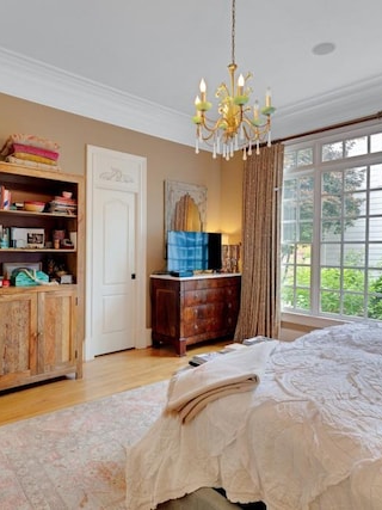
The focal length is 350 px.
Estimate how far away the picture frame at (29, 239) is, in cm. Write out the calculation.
Edges: (10, 237), (45, 238)
Actual size ≈ 34.9 cm
Apparent size = √((45 - 10)² + (238 - 237)²) = 35 px
Depth = focal length · actual size / apparent size = 350 · 34.9 / 35 = 349.0 cm
